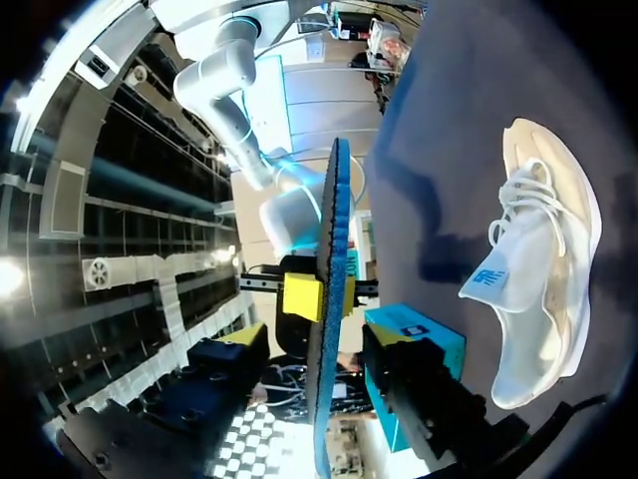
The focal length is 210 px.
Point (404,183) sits 553mm from the camera.
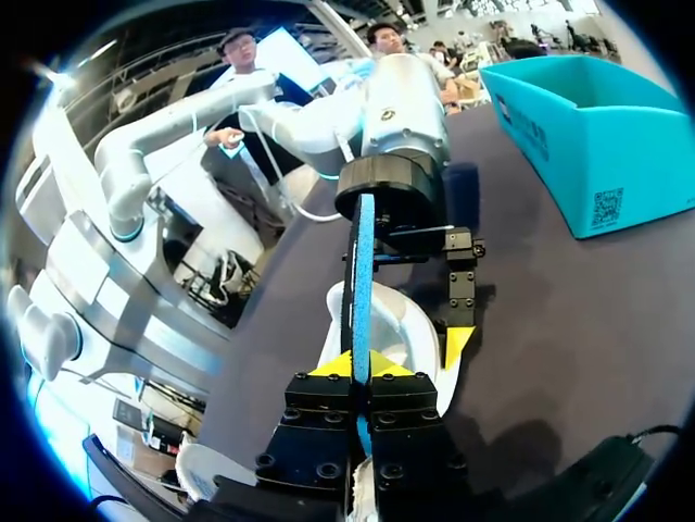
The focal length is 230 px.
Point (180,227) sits 2051mm from the camera.
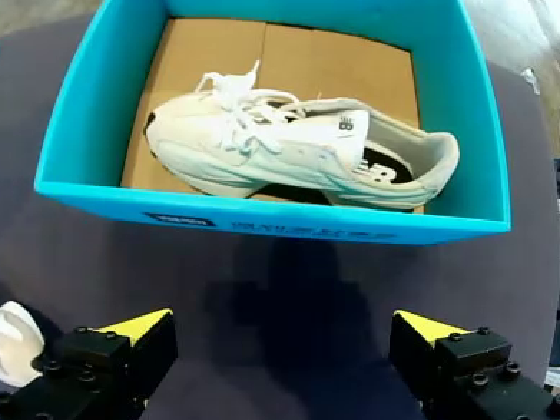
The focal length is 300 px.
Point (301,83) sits 344mm from the camera.
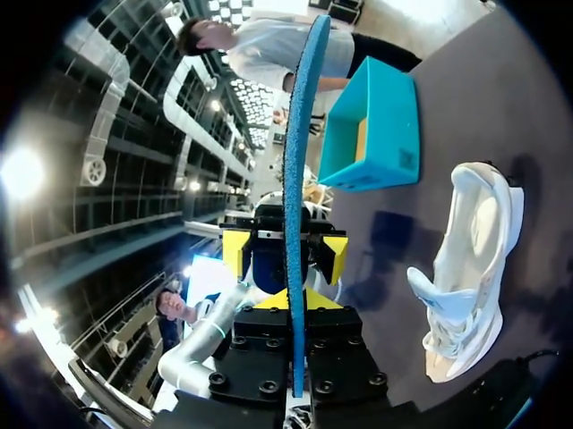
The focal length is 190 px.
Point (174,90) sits 3262mm from the camera.
